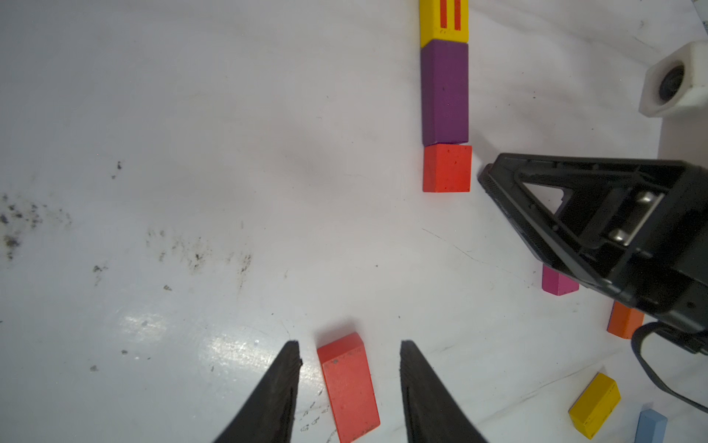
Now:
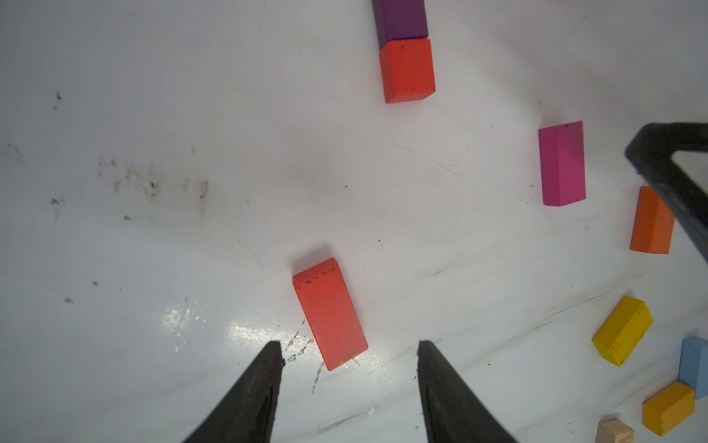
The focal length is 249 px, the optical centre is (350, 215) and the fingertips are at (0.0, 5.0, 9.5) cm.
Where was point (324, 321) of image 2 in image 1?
[344, 398]
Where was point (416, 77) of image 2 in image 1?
[455, 178]
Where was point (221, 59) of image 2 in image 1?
[281, 142]
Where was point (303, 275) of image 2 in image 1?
[329, 351]
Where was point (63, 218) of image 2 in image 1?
[102, 285]
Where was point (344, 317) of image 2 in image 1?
[362, 395]
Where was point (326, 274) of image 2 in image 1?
[352, 354]
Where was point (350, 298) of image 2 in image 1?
[369, 374]
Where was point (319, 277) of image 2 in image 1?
[345, 356]
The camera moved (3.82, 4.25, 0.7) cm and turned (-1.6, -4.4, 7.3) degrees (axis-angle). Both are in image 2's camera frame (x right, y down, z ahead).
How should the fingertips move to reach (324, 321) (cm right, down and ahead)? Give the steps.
Same point in image 1: (344, 398)
Lens distortion: small
Without the rotation = (344, 398) rotated by (1.6, 4.4, -7.3) degrees = (386, 386)
Parallax in y = 386 − 321 = 65 px
Pixels from centre = 386 − 215 = 171 px
Depth = (focal length × move down − pixels from centre × move ahead) / parallax = (249 × 4.25 − 171 × 0.7) / 65 = (1058.25 − 119.7) / 65 = 938.55 / 65 = 14.4 cm
Right of the camera ≈ -1.5 cm
Down from the camera ≈ 5.8 cm
From the fingertips = (right, down, depth) − fingertips = (-1.5, 5.8, 14.4) − (0.0, 5.0, 9.5) = (-1.5, 0.8, 4.9) cm
Would closing now pinch that exact spot? no
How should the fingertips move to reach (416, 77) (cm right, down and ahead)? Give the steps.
Same point in image 1: (455, 178)
Lens distortion: small, but non-square pixels can throw off triangulation
Depth ≈ 15.3 cm
Right of the camera ≈ 4.0 cm
Down from the camera ≈ -8.0 cm
From the fingertips = (right, down, depth) − fingertips = (4.0, -8.0, 15.3) − (0.0, 5.0, 9.5) = (4.0, -13.0, 5.8) cm
Would closing now pinch that exact spot? no
